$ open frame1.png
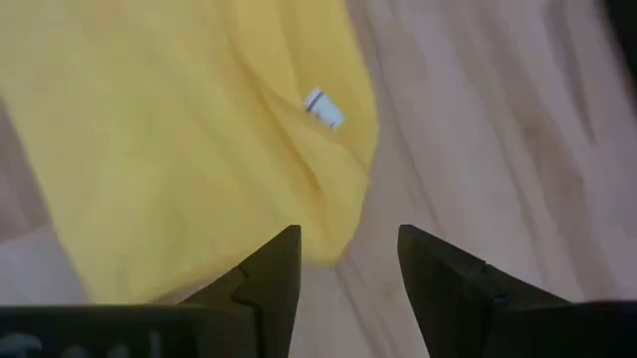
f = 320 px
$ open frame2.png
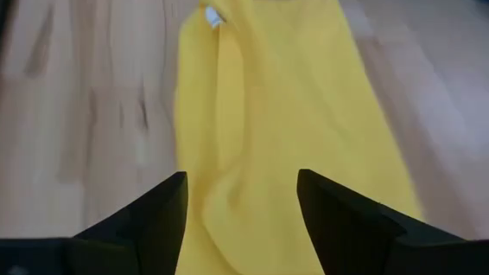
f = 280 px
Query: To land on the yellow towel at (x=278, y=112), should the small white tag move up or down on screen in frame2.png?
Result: down
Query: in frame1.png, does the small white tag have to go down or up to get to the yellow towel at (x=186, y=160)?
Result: down
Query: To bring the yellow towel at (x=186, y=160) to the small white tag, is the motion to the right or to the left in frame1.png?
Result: right
